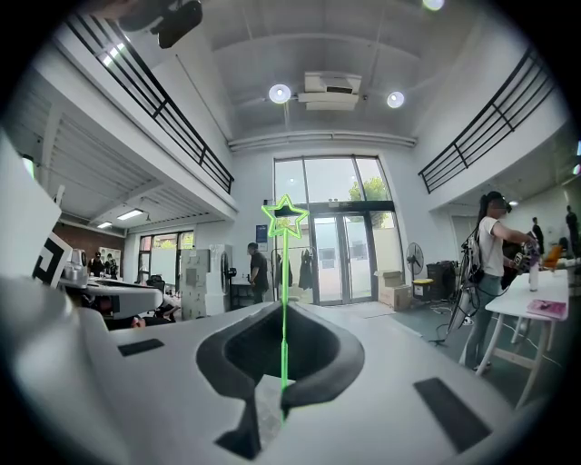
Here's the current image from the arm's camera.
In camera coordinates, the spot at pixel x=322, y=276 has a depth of 3.24 meters.
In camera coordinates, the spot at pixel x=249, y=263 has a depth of 3.19 meters.
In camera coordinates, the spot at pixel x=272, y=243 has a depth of 3.22 meters.
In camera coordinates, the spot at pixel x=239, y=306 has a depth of 2.89 meters.
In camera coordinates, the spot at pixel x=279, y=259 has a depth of 3.06 meters.
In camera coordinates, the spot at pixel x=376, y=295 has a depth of 2.95 meters.
